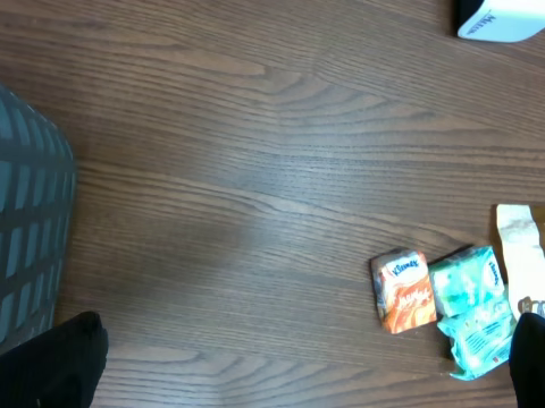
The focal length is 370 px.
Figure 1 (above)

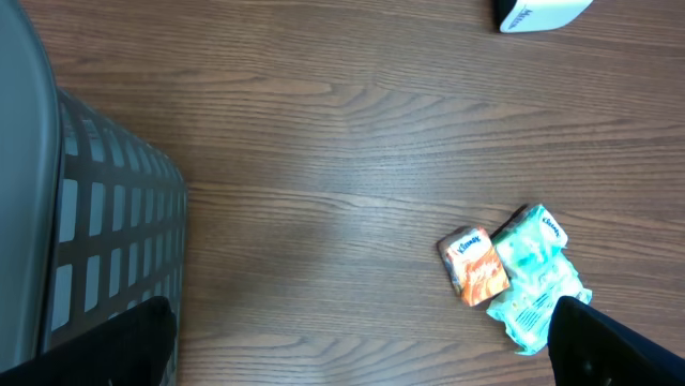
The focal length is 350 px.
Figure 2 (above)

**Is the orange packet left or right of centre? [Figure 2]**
Right.

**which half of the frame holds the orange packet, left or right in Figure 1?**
Right.

